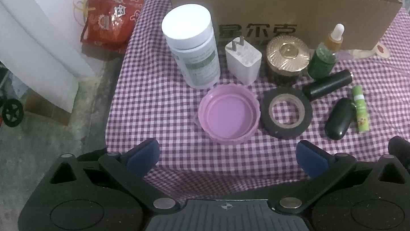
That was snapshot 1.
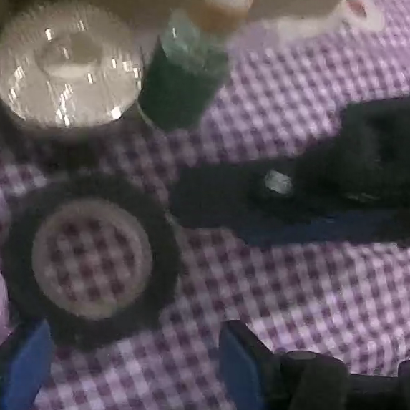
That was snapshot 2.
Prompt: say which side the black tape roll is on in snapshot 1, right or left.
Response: Right.

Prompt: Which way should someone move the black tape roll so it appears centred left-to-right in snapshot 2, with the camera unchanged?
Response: Right.

